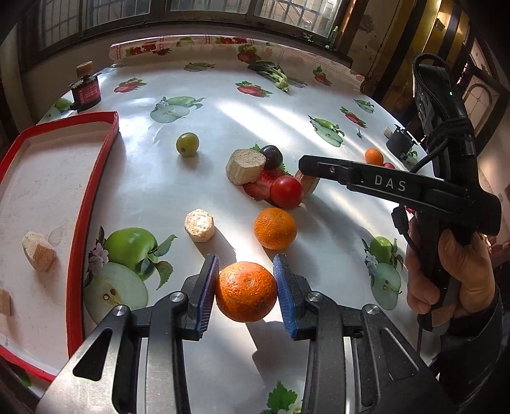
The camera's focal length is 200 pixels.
Which is further off, the smaller orange at column 275, row 229 or the red-rimmed tray at column 83, row 137?
the red-rimmed tray
To grasp the smaller orange at column 275, row 229, what opening width is needed (centimetres)?
about 3.5 centimeters
The rough beige cylindrical chunk at column 199, row 223 less wide than 5.1 centimeters? (yes/no)
yes
How far away does the rough beige cylindrical chunk at column 199, row 223 sit from the point where this was shot (centimetres)?
about 14.9 centimeters
